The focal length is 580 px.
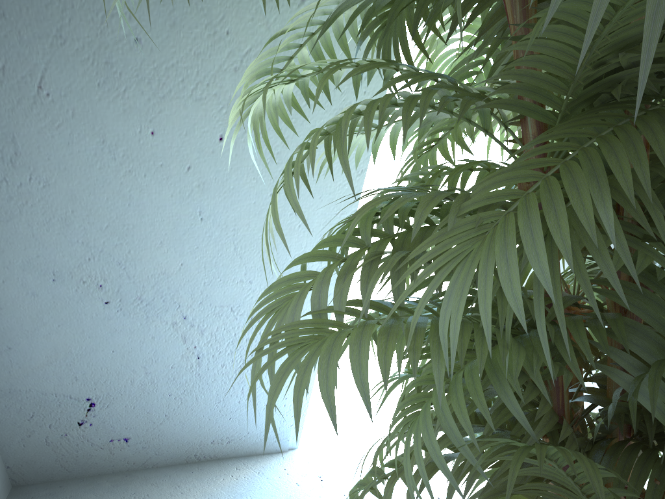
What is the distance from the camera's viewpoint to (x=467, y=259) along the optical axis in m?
0.43

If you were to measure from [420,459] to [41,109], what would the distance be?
3.82ft

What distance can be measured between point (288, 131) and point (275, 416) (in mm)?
1296

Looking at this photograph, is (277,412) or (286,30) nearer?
(286,30)

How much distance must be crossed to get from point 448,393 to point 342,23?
0.52 m

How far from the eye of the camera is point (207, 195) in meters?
1.53

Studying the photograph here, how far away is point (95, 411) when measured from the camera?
202cm

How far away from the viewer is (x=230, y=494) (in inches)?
83.7

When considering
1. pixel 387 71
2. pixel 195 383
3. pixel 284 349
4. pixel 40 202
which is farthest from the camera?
pixel 195 383

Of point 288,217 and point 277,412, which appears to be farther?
point 277,412

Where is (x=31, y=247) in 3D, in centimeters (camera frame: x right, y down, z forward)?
(-79, 0, 151)

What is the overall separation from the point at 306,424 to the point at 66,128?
72.4 inches

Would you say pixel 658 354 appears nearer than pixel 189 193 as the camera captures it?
Yes

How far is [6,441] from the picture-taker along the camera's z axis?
201 cm

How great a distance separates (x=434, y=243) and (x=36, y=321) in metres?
1.56

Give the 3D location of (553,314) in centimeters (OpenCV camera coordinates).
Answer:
(23, 7, 59)

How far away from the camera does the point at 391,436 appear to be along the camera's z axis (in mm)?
567

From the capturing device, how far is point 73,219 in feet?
4.86

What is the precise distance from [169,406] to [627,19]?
1996 mm

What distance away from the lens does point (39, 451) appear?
209cm

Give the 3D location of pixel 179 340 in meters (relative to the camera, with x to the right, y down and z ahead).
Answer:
(-0.50, 0.30, 1.88)

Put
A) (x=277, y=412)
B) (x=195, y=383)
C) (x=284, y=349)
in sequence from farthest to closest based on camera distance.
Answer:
1. (x=277, y=412)
2. (x=195, y=383)
3. (x=284, y=349)

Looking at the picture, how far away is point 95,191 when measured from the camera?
4.73ft
